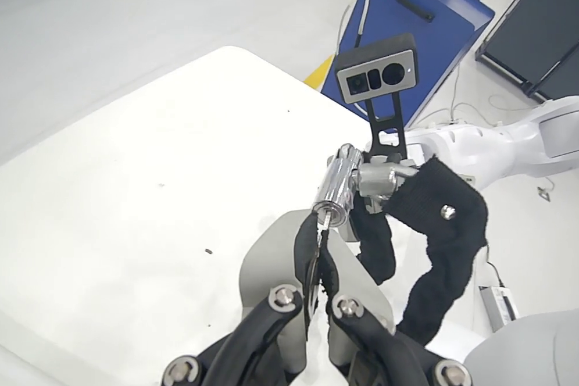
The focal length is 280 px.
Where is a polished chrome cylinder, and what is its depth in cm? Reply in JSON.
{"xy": [334, 198], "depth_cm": 13.3}
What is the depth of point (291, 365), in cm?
9.4
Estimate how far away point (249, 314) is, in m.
0.085
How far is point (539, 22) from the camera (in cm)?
290.4
